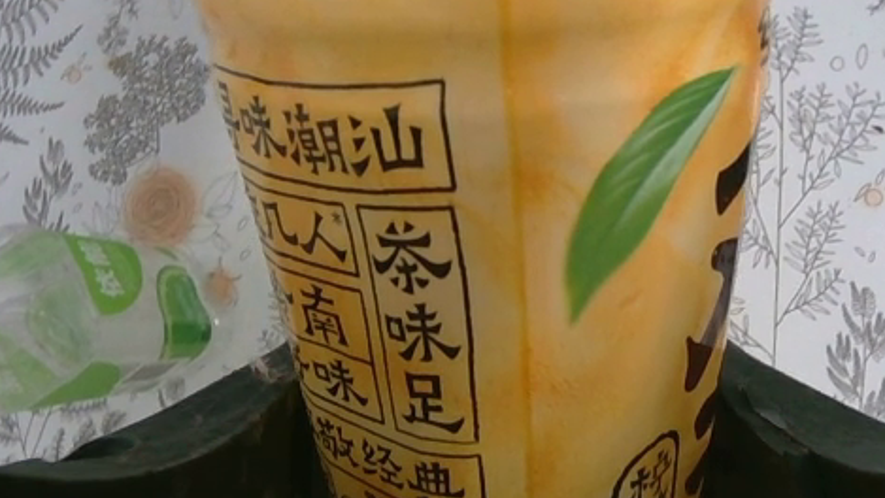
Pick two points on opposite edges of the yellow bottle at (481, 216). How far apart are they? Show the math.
Physical size ≈ 4.8 cm
Edge pixels: (255, 216), (740, 216)
Size in the image = 740 - 255 = 485 px
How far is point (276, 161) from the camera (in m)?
0.067
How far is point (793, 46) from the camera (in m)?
0.337
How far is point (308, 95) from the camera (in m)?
0.060
